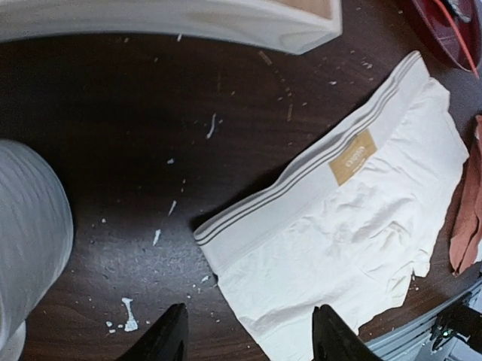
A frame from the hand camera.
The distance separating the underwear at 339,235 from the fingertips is 14 cm.
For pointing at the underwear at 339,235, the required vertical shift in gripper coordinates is down.
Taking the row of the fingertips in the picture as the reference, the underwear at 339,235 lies above it.
